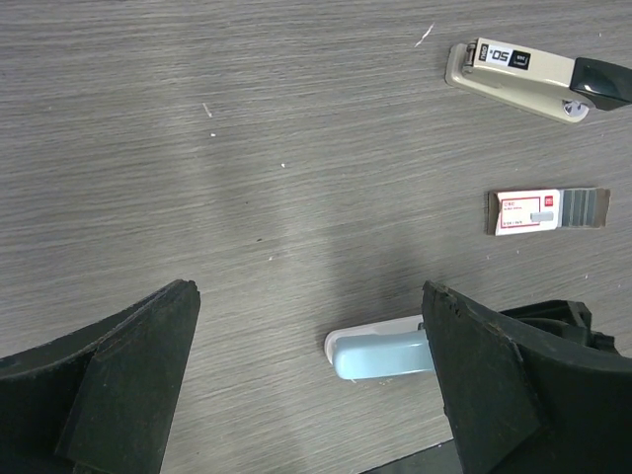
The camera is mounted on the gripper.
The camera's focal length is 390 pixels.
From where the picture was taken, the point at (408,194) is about 33.0 cm away.
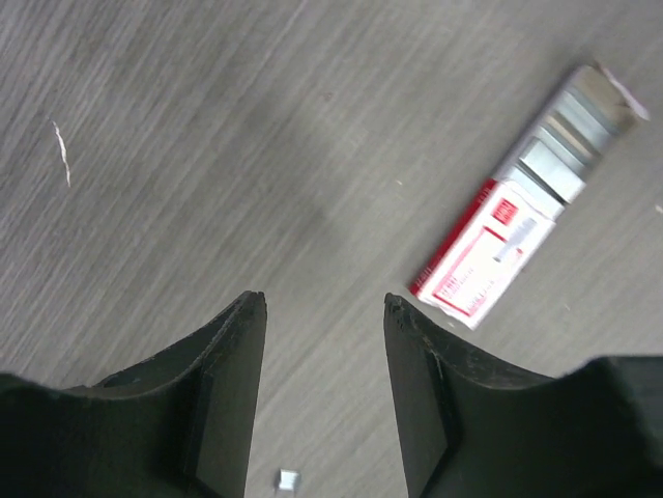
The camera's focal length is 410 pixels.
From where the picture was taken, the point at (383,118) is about 18.1 cm away.
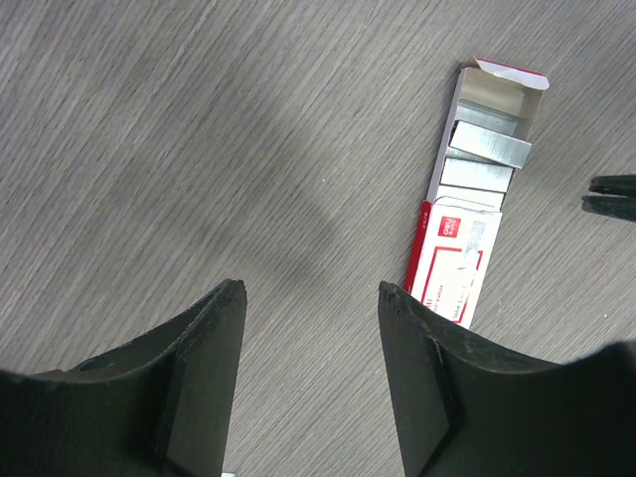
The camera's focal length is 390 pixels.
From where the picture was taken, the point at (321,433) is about 23.1 cm away.
